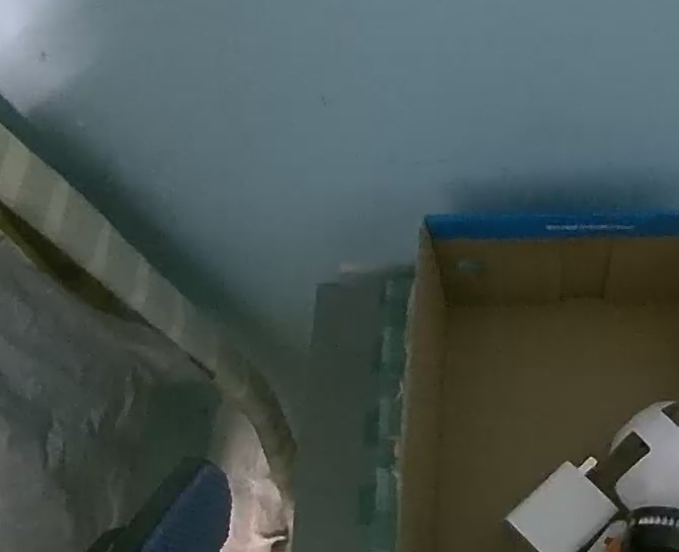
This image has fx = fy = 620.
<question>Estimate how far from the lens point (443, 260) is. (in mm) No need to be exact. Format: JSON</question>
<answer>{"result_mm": 448}</answer>
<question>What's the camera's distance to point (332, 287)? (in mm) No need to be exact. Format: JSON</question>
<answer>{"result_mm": 542}</answer>
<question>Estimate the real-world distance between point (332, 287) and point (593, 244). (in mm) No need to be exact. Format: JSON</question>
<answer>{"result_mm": 232}</answer>
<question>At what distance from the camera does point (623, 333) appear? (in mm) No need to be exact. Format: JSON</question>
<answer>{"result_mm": 442}</answer>
